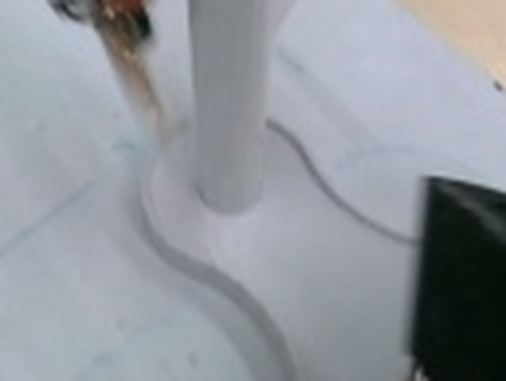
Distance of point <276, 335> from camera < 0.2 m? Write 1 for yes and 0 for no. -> 0
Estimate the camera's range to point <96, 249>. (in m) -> about 0.284 m
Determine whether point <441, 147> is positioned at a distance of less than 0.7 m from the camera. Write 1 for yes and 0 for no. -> 1
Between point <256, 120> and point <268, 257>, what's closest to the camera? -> point <256, 120>
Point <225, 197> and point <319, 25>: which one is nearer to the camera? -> point <225, 197>
